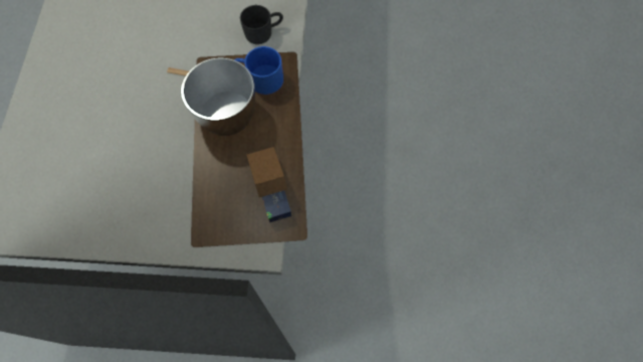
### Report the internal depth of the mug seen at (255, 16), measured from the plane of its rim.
about 64 mm

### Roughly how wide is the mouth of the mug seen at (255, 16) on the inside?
about 73 mm

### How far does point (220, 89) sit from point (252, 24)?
about 223 mm

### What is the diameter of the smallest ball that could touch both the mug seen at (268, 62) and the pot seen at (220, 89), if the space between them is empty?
about 13 mm

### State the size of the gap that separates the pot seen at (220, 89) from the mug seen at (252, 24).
about 135 mm

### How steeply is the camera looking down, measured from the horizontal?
about 67°

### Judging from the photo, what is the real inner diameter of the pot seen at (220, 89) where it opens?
about 159 mm

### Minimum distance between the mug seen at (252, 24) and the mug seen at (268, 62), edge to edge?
about 63 mm

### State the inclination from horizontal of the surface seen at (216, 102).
about 1°

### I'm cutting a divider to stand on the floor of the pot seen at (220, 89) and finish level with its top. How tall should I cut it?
about 113 mm

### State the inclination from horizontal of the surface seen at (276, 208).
about 1°

